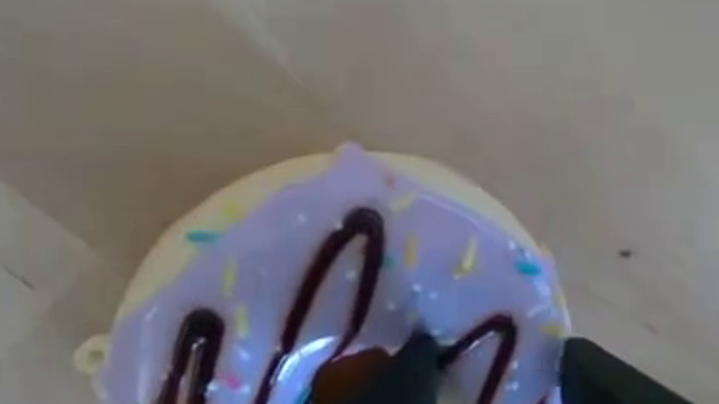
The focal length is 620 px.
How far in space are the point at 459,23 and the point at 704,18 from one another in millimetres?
51

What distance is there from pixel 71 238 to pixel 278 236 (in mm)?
51

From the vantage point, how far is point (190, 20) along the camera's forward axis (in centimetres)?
11.3

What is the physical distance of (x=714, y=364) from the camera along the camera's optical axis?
0.442 ft

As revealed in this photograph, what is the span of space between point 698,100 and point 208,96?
3.82 inches

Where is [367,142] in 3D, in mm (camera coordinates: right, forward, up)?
(2, 119, 11)

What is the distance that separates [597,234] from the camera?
0.13 meters

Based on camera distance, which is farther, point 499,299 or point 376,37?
point 376,37

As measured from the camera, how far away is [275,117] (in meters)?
0.12

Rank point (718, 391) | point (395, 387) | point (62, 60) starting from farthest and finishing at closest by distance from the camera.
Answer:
1. point (718, 391)
2. point (62, 60)
3. point (395, 387)

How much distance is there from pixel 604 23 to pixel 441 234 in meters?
0.06

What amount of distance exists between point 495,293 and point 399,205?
2.0 cm

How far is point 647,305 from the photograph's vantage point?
0.13 meters

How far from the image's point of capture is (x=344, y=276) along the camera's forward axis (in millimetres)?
87

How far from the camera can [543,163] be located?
0.12m

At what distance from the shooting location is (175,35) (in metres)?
0.11

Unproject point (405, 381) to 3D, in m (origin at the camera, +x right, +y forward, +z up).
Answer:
(0.006, 0.078, -0.023)

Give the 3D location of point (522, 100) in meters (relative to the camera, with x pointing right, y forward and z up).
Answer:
(0.032, 0.120, 0.020)

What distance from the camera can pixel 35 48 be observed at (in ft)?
0.37

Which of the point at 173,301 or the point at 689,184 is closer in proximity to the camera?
the point at 173,301

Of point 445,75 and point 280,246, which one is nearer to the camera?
point 280,246

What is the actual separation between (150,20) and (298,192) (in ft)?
0.15

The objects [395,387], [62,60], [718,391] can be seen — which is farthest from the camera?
[718,391]
